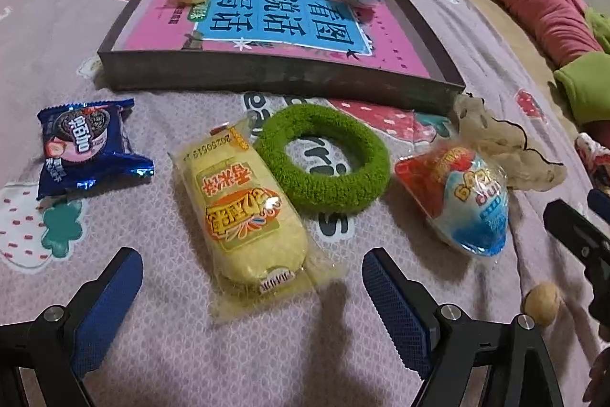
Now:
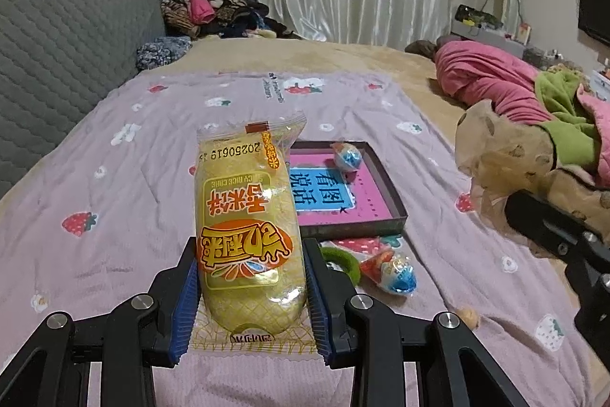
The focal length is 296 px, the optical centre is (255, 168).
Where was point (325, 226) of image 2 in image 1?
[318, 68]
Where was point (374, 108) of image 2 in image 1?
out of view
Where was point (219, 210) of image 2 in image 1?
moved
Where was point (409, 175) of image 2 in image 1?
[450, 40]
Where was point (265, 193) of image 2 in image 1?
moved
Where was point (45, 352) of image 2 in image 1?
on the gripper
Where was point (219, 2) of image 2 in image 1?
out of view
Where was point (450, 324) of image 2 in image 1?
on the gripper
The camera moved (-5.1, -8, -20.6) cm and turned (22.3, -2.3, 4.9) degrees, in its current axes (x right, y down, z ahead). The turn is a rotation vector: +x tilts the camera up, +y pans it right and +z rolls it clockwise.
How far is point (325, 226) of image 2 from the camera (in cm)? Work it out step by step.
Match in image 1: (318, 68)
Lens distortion: too large to triangulate
Depth by eye ≈ 41.8 cm
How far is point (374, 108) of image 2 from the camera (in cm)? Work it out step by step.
Match in image 1: out of view, so can't triangulate
Depth by eye ≈ 78.2 cm
